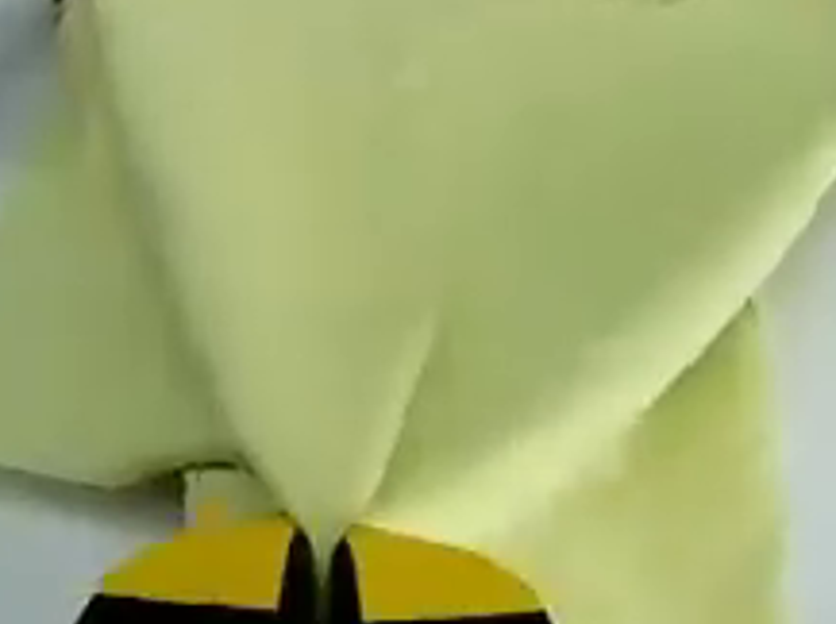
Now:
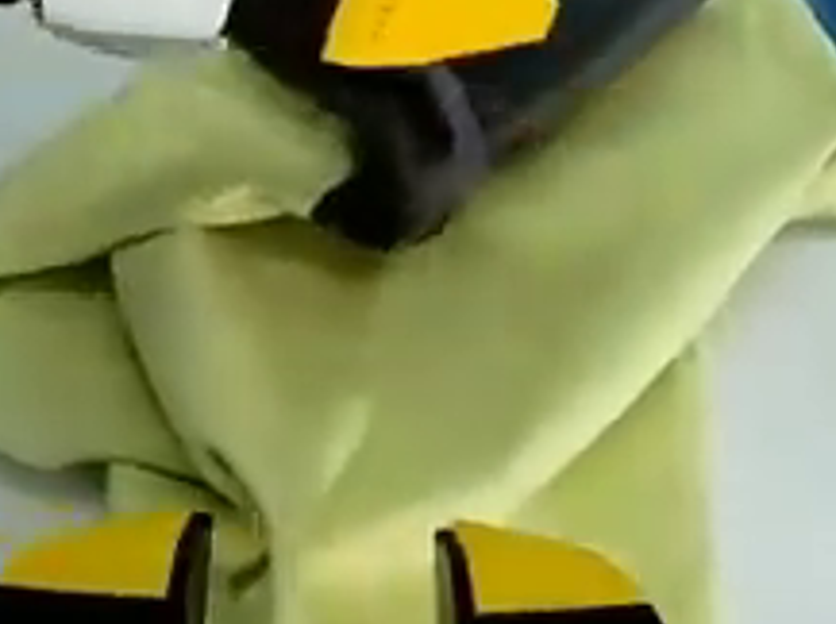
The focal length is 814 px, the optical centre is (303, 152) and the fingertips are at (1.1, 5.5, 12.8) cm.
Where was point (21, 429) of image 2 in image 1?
[80, 452]
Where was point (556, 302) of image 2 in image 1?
[606, 268]
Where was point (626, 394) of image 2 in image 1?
[683, 358]
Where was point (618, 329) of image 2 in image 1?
[671, 290]
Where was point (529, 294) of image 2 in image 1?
[577, 262]
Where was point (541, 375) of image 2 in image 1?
[592, 346]
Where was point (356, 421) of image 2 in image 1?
[397, 414]
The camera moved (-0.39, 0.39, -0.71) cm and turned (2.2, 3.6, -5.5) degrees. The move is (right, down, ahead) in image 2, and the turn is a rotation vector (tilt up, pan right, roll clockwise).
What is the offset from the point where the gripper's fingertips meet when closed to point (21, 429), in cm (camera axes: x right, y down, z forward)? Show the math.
Match in image 1: (80, 452)
Lens distortion: too large to triangulate
Estimated depth ≈ 20.9 cm
Right of the camera ≈ -7.9 cm
Down from the camera ≈ 7.8 cm
From the fingertips = (right, down, depth) − fingertips = (-7.9, 7.8, 20.9) − (1.1, 5.5, 12.8) = (-9.0, 2.3, 8.1) cm
Would the fingertips close on that exact spot? no
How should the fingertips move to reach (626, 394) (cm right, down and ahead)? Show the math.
Match in image 1: (683, 358)
Lens distortion: too large to triangulate
Estimated depth ≈ 14.8 cm
Right of the camera ≈ 6.4 cm
Down from the camera ≈ 4.8 cm
From the fingertips = (right, down, depth) − fingertips = (6.4, 4.8, 14.8) − (1.1, 5.5, 12.8) = (5.3, -0.7, 2.0) cm
Would the fingertips close on that exact spot? no
